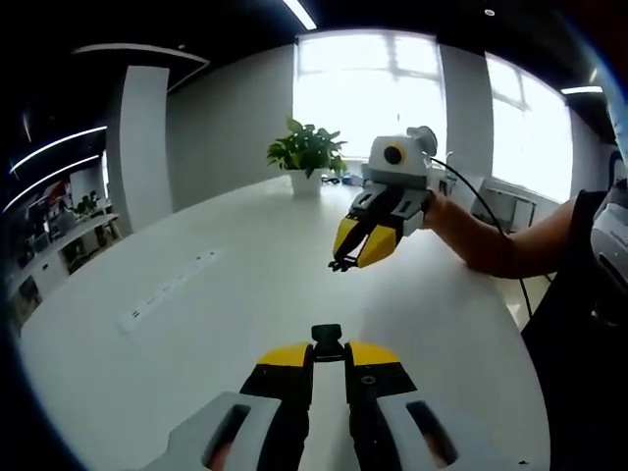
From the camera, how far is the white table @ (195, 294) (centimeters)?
30.2 centimeters

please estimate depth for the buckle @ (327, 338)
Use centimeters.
12.6 centimeters

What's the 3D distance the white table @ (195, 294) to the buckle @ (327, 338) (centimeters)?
28.4 centimeters

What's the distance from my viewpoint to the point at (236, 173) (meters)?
2.423 meters

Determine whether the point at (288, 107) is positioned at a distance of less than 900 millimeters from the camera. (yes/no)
No

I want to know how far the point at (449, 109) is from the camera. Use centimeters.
156.2 centimeters

